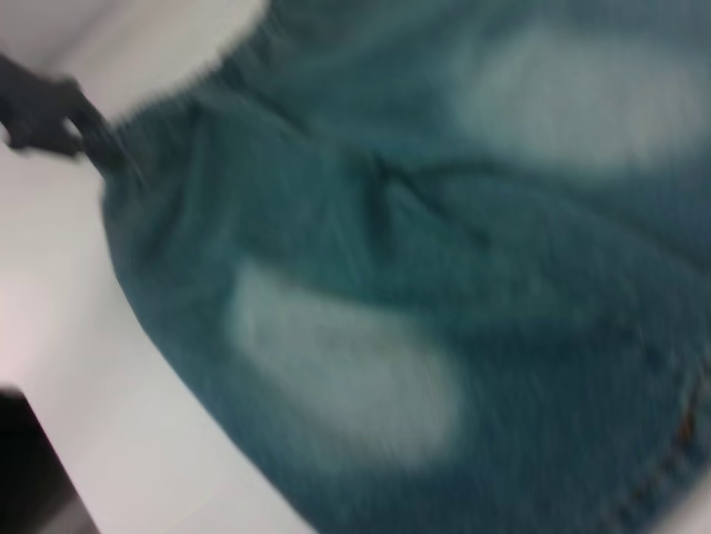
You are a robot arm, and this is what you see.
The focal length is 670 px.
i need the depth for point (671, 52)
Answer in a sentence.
Point (671, 52) appears at a camera distance of 36.3 cm.

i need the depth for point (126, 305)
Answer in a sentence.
Point (126, 305) appears at a camera distance of 48.6 cm.

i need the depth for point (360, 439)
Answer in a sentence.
Point (360, 439) appears at a camera distance of 31.7 cm.

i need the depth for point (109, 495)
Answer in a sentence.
Point (109, 495) appears at a camera distance of 38.7 cm.

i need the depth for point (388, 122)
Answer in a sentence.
Point (388, 122) appears at a camera distance of 45.0 cm.

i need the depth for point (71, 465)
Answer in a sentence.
Point (71, 465) appears at a camera distance of 41.8 cm.

